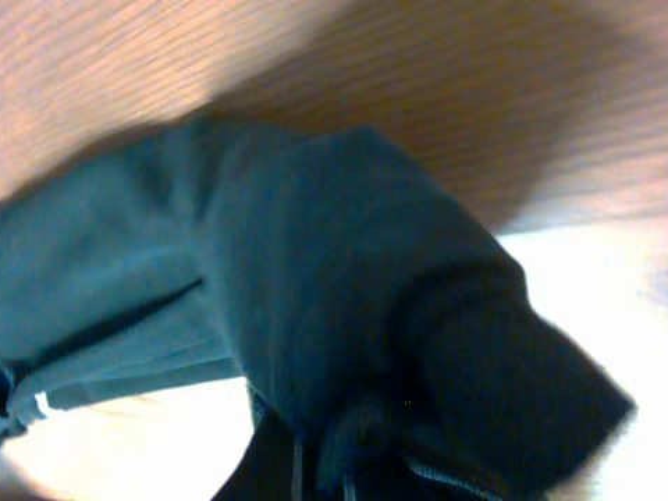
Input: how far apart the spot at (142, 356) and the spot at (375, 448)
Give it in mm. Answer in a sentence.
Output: The spot at (375, 448) lies at a distance from the spot at (142, 356) of about 229 millimeters.
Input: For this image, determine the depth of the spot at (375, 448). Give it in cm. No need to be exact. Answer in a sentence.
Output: Along the camera's viewing axis, the spot at (375, 448) is 6 centimeters out.
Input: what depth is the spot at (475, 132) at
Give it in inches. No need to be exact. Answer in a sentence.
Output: Relative to the camera, the spot at (475, 132) sits at a depth of 7 inches.
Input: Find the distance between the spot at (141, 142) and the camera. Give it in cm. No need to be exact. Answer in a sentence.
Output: The range from the camera to the spot at (141, 142) is 21 centimeters.
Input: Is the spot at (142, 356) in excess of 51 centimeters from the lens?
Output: Nope.
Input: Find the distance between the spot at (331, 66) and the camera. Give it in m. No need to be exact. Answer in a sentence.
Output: The spot at (331, 66) sits 0.17 meters from the camera.
